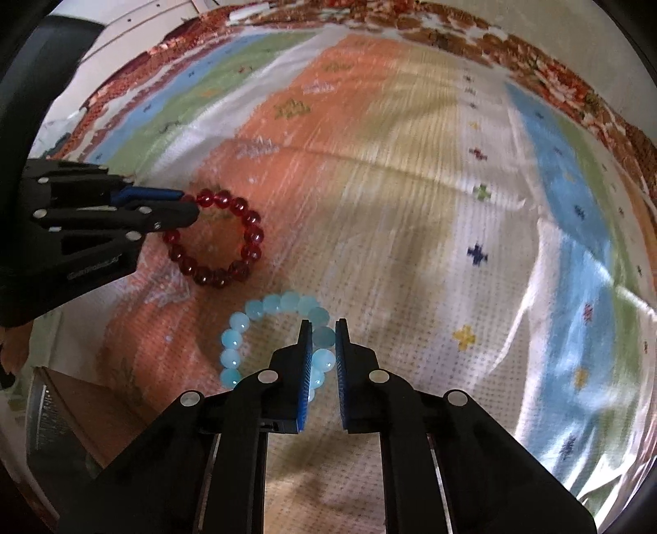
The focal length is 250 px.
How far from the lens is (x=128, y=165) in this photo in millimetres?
208

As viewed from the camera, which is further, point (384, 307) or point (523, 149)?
point (523, 149)

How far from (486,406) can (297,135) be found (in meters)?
0.255

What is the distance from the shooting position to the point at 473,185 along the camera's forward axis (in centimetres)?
17.5

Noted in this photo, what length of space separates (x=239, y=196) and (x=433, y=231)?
5.68 inches

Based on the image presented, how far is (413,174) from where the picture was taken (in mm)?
180

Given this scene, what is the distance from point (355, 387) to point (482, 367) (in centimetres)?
9.7

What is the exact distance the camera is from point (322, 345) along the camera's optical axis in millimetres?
125

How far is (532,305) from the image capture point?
135mm

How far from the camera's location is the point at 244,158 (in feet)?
0.646

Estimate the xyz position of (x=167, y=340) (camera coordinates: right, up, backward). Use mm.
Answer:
(-105, -47, -137)

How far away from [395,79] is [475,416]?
362 mm

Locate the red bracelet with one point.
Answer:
(250, 242)

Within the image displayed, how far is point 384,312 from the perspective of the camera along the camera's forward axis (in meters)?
0.142

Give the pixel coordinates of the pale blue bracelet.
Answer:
(246,324)

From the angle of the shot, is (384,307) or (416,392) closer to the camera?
(416,392)

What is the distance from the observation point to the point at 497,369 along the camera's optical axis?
0.396 ft

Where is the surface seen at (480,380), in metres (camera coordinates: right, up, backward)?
(0.091, -0.066, -0.119)
